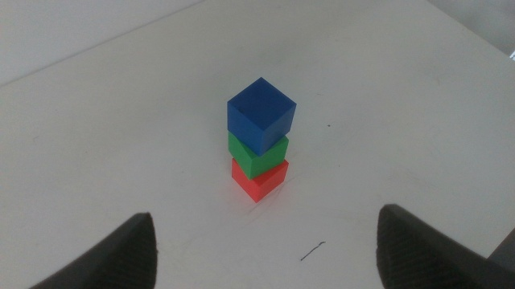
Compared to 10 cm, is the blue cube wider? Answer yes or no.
No.
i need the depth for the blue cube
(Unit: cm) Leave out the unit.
35.2
